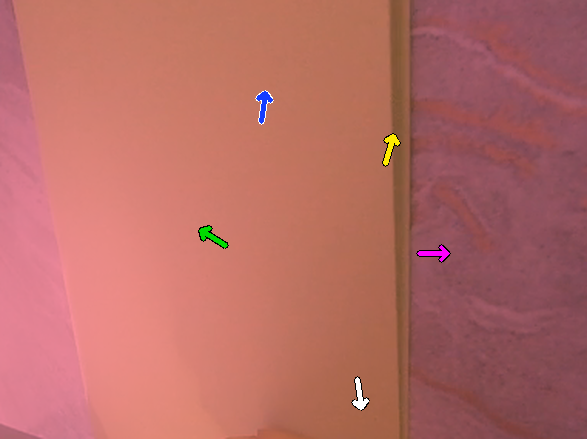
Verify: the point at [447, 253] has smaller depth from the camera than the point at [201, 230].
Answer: yes
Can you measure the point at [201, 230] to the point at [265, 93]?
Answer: Roughly 3 centimeters.
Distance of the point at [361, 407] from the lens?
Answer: 8 centimeters, roughly.
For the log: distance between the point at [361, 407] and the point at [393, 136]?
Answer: roughly 4 centimeters
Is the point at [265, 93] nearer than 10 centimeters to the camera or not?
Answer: yes
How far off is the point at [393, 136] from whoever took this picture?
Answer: The camera is 7 centimeters from the point at [393, 136].
